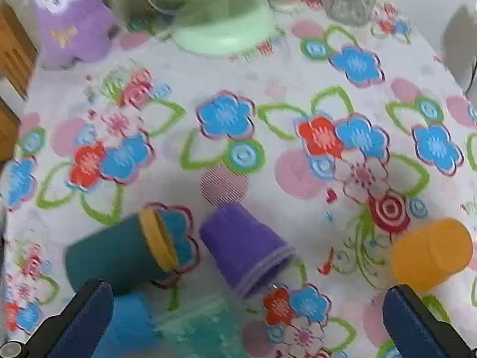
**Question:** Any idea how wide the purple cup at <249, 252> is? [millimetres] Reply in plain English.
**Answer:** From the image, the width of the purple cup at <249, 252> is estimated at 59 mm.

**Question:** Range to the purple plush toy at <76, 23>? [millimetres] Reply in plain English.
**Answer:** In this image, the depth of the purple plush toy at <76, 23> is roughly 412 mm.

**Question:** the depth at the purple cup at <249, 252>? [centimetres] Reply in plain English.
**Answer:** The estimated depth of the purple cup at <249, 252> from the camera is 27.3 cm.

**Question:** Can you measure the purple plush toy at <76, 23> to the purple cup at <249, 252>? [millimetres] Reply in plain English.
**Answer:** The 3D distance between the purple plush toy at <76, 23> and the purple cup at <249, 252> comes to 436 mm.

